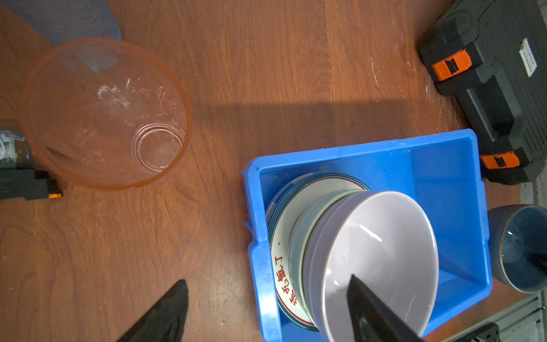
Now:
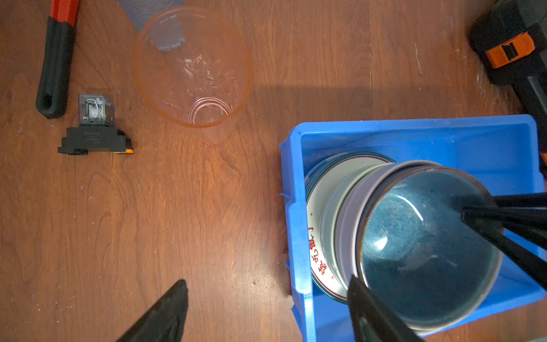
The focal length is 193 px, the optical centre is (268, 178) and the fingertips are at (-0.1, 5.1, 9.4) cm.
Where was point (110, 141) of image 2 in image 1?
[25, 188]
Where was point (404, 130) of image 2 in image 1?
[364, 154]
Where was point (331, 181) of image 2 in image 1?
[299, 205]
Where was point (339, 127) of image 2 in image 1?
[299, 157]
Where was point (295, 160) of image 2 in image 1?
[254, 198]
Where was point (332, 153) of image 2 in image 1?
[299, 173]
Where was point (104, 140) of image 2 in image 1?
[15, 187]
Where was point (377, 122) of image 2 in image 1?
[337, 149]
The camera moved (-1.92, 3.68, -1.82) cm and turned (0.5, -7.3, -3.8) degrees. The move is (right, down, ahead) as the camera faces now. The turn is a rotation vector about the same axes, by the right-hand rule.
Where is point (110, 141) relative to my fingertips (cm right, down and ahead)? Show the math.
Match in image 1: (25, 188)
Lens distortion: small, but non-square pixels can throw off triangulation
Estimated depth ≈ 23.3 cm
Right of the camera ≈ -19.2 cm
Down from the camera ≈ -4.2 cm
From the fingertips = (right, down, depth) - fingertips = (-19.2, -4.2, 23.3) - (-0.1, 5.1, 9.4) = (-19.1, -9.3, 13.9) cm
Would the fingertips close on that exact spot? no
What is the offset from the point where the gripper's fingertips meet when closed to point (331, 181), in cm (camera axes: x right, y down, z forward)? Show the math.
Match in image 1: (299, 205)
Lens distortion: small
Corrected for the turn = (299, 205) rotated by (-0.5, 7.3, 3.8) degrees = (323, 210)
Parallax in y = 210 - 181 = 29 px
Pixels from centre = 210 - 178 = 32 px
Depth = (focal length × move down - pixels from centre × move ahead) / parallax = (193 × 3.68 - 32 × (-1.82)) / 29 = (710.24 - (-58.24)) / 29 = 768.48 / 29 = 26.5 cm
Right of the camera = (x - centre x) × depth / focal length = (331 - 268) × 26.5 / 193 = 8.7 cm
Down from the camera = (y - centre y) × depth / focal length = (181 - 178) × 26.5 / 193 = 0.4 cm
From the fingertips = (right, down, depth) - fingertips = (8.7, 0.4, 26.5) - (-0.1, 5.1, 9.4) = (8.8, -4.7, 17.1) cm
Would the fingertips close on that exact spot? no
